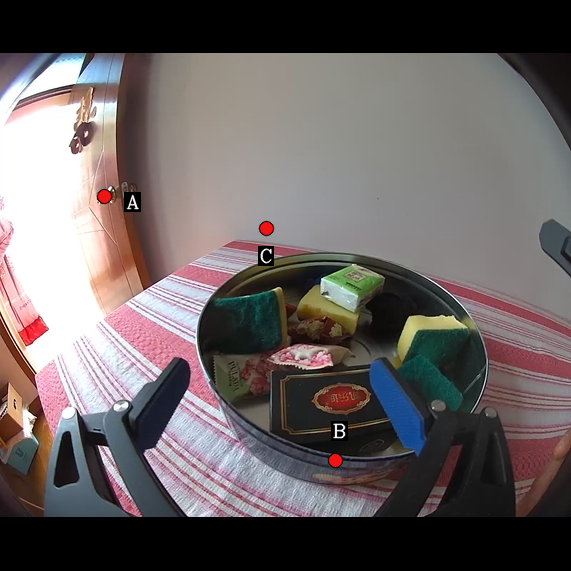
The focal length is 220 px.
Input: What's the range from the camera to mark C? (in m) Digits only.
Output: 0.510
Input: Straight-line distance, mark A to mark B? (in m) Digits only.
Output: 0.816
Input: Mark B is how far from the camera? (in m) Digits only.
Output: 0.073
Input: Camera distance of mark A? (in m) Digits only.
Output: 0.477
